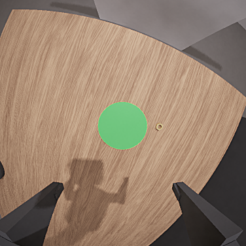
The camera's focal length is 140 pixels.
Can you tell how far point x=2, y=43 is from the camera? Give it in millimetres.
Approximately 222 millimeters.
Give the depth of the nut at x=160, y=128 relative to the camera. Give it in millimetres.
Approximately 275 millimeters.
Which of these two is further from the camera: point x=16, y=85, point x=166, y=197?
Point x=166, y=197.
